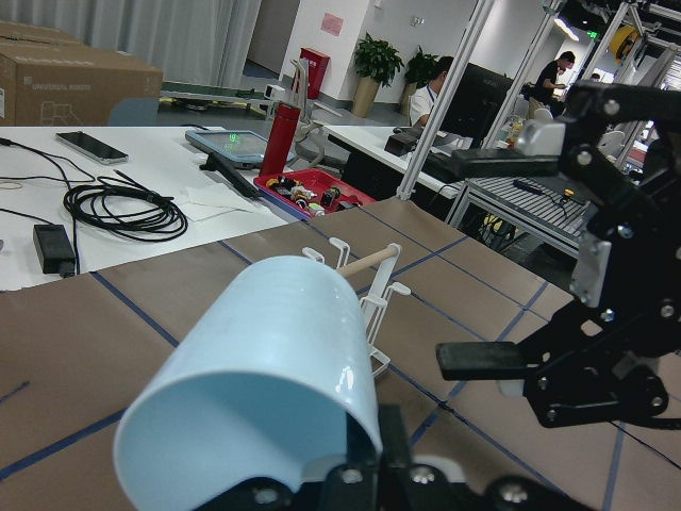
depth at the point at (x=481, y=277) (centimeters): 113
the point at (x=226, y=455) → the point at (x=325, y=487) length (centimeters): 7
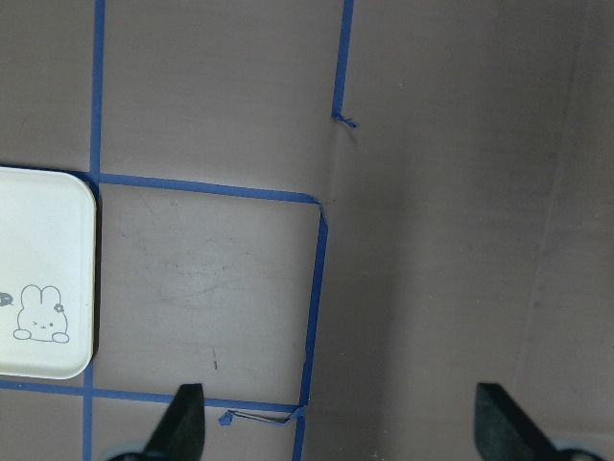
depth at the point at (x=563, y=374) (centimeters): 51
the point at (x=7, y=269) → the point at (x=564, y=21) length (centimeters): 63
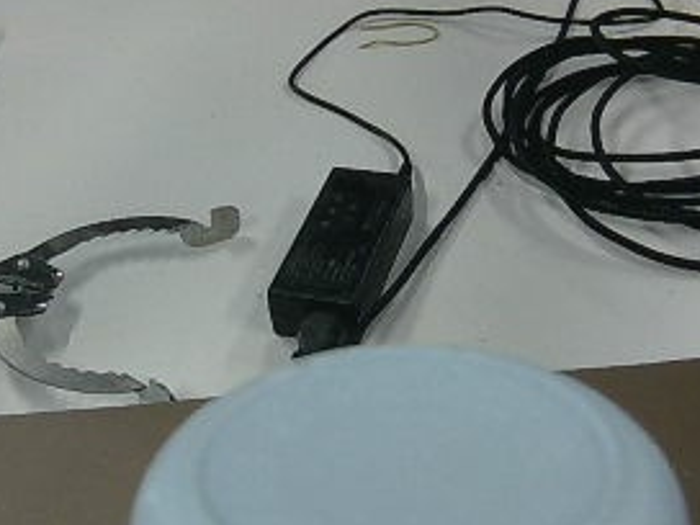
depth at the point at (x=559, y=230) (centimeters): 63
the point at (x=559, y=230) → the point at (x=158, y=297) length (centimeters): 21
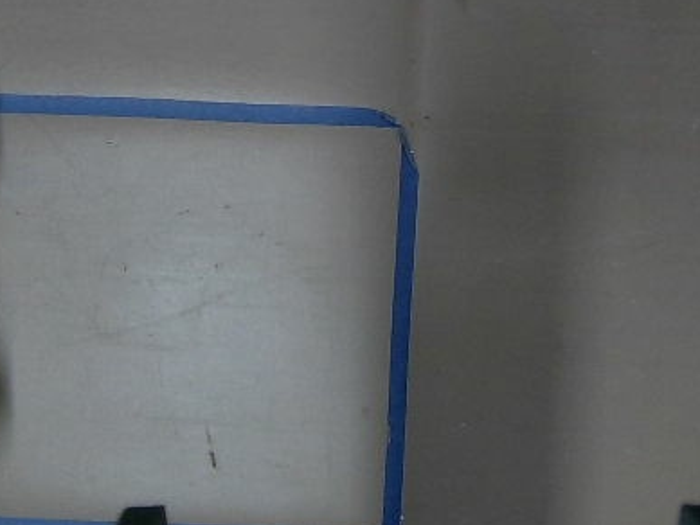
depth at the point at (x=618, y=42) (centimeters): 42
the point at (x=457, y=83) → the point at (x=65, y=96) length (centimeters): 21
